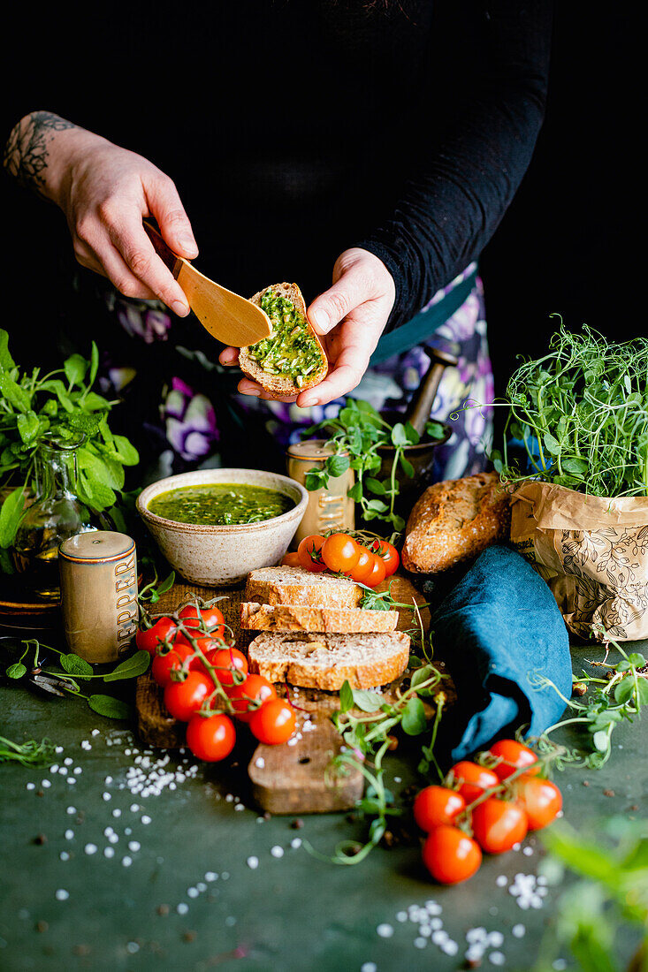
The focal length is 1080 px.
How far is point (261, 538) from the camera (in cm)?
82.3
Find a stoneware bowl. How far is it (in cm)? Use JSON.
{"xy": [223, 542], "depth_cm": 81.2}
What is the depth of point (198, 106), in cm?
96.4
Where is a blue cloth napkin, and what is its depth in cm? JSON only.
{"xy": [500, 651], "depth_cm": 69.4}
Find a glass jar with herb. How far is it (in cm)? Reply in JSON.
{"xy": [49, 517], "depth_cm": 81.4}
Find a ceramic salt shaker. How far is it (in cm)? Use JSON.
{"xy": [98, 594], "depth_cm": 74.1}
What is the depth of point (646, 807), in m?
0.653
